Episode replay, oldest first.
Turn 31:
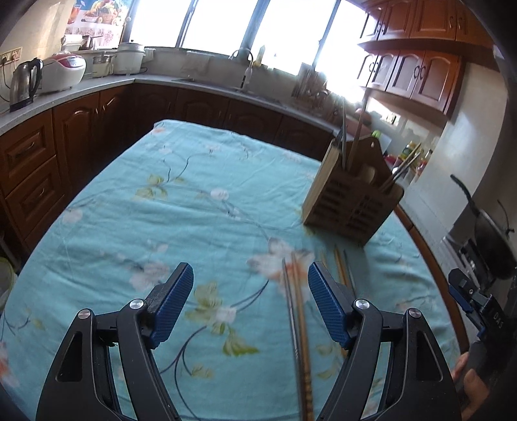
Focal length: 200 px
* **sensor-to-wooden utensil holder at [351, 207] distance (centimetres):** 30.3
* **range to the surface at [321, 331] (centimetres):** 18.9
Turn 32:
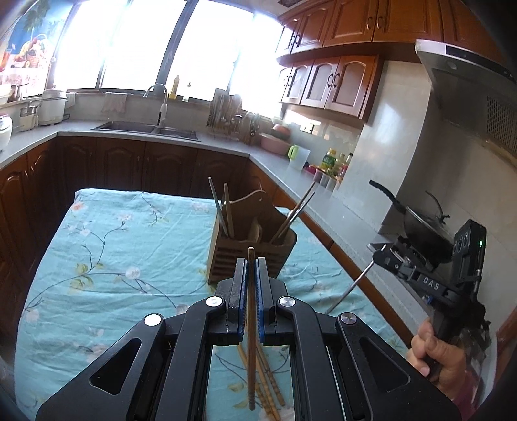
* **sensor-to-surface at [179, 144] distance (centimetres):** 117.6
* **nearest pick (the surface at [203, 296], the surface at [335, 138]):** surface at [203, 296]
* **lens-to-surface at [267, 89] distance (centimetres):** 175.9
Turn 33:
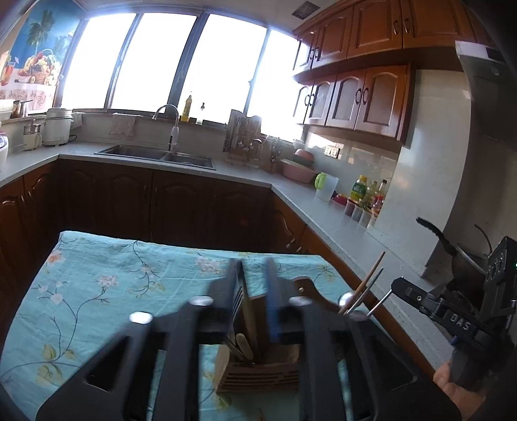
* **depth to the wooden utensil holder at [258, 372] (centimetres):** 16.0
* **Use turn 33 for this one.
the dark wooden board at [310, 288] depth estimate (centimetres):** 20.4
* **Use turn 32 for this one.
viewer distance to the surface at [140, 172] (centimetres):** 117.4
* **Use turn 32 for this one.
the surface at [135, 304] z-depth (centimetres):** 27.4
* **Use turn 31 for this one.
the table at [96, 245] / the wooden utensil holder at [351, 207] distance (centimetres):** 37.3
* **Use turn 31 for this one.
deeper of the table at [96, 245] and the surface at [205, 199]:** surface at [205, 199]
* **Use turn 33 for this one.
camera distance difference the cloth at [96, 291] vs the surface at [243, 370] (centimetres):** 11.7
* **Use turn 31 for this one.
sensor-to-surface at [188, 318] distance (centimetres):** 16.4
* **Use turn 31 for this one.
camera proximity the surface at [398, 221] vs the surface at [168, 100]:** surface at [398, 221]
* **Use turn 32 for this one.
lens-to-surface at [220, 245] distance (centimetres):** 33.5
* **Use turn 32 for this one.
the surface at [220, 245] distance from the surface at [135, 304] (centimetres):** 18.5
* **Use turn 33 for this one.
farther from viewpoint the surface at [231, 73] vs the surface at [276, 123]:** surface at [276, 123]
